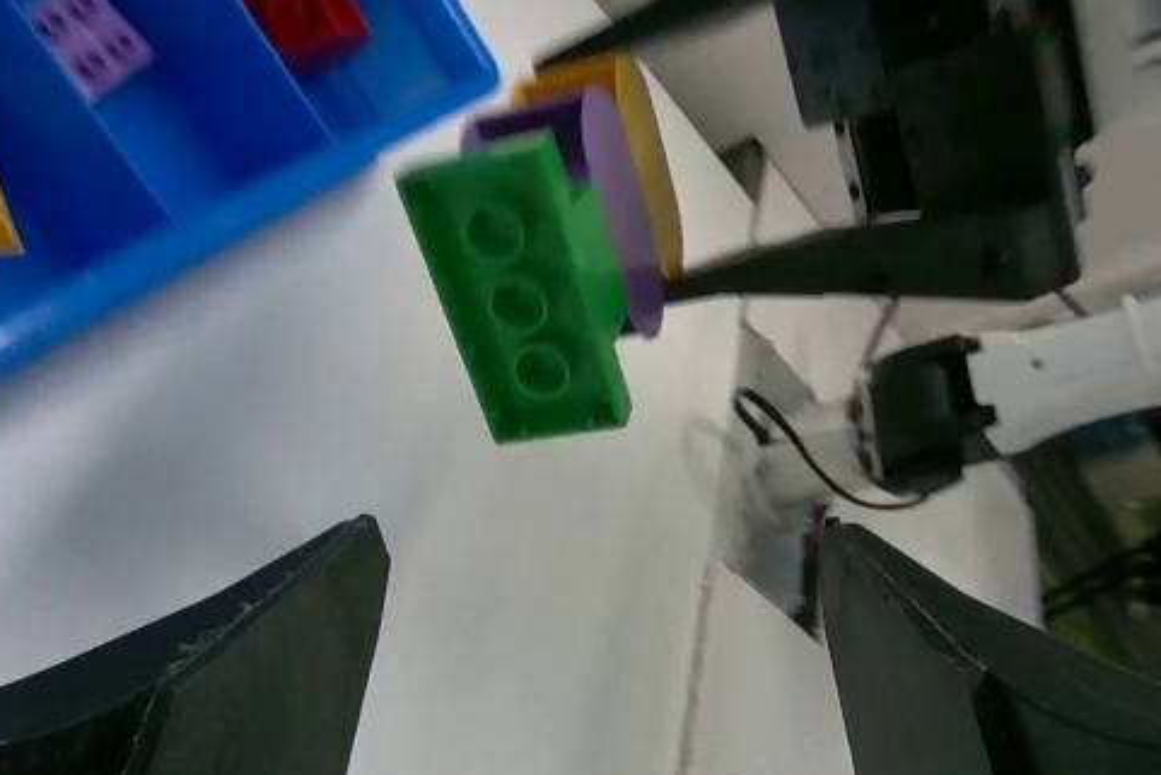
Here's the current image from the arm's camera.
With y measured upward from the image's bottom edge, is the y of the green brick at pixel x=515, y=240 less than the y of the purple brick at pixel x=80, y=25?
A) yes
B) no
A
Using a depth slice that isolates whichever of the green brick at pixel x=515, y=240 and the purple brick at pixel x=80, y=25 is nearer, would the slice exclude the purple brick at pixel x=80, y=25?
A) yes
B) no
A
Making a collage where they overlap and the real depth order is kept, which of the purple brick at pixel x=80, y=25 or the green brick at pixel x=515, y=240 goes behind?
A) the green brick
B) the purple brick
B
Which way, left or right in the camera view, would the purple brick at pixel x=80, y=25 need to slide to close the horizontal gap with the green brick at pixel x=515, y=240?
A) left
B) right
B
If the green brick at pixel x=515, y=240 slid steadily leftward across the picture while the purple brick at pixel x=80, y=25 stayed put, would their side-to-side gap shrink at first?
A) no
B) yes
B
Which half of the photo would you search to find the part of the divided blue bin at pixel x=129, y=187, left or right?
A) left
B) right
A
